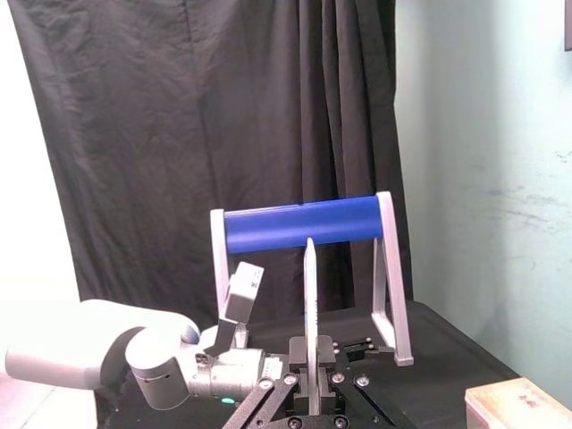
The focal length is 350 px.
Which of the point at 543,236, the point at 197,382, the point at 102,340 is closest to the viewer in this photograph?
the point at 197,382

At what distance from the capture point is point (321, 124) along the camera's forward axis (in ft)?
3.491

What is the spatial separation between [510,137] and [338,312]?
0.574 m

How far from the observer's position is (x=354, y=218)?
1.906 ft

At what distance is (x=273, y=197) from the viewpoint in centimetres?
123.7

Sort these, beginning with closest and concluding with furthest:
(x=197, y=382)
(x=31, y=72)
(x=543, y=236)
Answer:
(x=197, y=382), (x=543, y=236), (x=31, y=72)

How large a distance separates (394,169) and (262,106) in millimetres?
535

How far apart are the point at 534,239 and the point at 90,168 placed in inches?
58.90

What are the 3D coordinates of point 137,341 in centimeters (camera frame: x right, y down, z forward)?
(-16.9, 13.5, 38.8)

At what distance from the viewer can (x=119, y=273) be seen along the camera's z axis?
1.449 m

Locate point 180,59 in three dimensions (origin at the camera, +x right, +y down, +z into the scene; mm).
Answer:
(-382, -567, 1231)

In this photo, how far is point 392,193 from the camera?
90.3 centimetres

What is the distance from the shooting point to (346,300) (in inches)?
45.01

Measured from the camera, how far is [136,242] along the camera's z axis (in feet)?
4.611

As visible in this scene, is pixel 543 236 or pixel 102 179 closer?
pixel 543 236

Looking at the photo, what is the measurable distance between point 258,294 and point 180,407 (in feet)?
2.406

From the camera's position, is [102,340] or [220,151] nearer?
[102,340]

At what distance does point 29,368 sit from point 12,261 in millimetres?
1262

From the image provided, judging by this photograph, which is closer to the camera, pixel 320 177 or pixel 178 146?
pixel 320 177

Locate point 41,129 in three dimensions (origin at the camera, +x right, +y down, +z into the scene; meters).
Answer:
(-1.009, -0.371, 1.418)

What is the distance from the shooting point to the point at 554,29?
0.674m

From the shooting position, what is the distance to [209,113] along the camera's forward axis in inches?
48.94

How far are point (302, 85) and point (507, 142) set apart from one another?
574 millimetres
